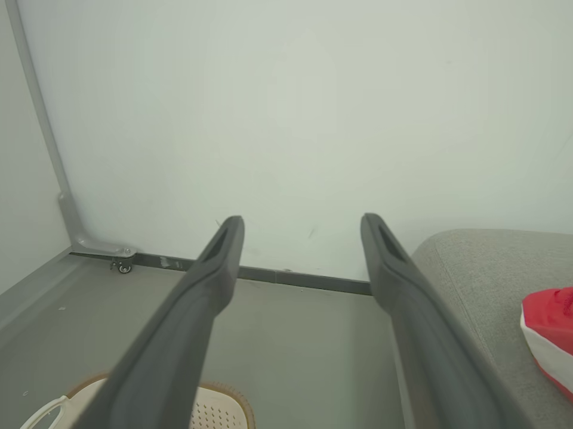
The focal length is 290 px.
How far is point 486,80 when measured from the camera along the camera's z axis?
0.580m

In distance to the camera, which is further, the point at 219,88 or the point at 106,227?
the point at 106,227

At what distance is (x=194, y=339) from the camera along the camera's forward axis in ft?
0.229

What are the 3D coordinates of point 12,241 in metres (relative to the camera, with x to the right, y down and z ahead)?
(-0.724, 0.070, 0.751)

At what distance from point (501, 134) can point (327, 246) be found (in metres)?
0.468

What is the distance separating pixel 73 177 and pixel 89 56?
0.363 metres

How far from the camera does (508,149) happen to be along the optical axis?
2.040 feet

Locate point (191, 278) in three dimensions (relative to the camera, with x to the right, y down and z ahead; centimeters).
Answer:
(-2.6, 1.8, 8.1)

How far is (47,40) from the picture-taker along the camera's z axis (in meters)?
0.750

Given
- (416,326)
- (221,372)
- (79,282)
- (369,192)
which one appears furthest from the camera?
(79,282)

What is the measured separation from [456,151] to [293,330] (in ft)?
1.888

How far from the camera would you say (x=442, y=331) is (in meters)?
0.064

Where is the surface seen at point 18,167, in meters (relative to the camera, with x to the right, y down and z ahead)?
(-0.712, -0.127, 0.769)

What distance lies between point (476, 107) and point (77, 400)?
0.901m

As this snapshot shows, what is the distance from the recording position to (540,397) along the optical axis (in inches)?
9.46

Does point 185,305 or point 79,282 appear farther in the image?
point 79,282

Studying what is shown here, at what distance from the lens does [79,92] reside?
789 millimetres

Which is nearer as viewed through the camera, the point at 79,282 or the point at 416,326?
the point at 416,326

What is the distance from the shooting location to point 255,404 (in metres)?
0.571

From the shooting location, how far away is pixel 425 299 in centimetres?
7.2

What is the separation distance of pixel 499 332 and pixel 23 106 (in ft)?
3.715

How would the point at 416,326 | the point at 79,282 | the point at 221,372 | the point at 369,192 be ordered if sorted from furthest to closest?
the point at 79,282 > the point at 369,192 > the point at 221,372 > the point at 416,326

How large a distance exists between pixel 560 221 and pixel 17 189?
1357 mm
